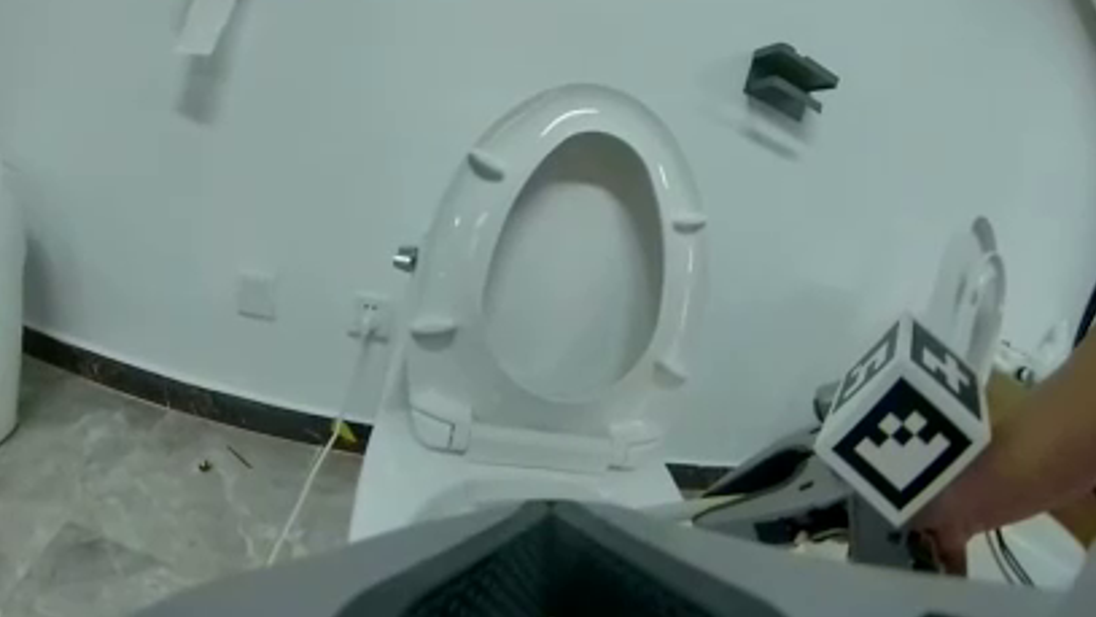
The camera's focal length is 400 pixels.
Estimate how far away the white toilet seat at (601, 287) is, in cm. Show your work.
Actual span ≈ 34.2 cm
Edge pixels: (423, 249), (702, 309)
Span in pixels = √((702 − 423)² + (309 − 249)²) = 285 px
Distance from the camera = focal length × actual span / span in pixels = 400 × 34.2 / 285 = 48.0 cm
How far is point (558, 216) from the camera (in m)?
0.501
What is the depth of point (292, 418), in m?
0.824
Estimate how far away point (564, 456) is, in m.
0.465
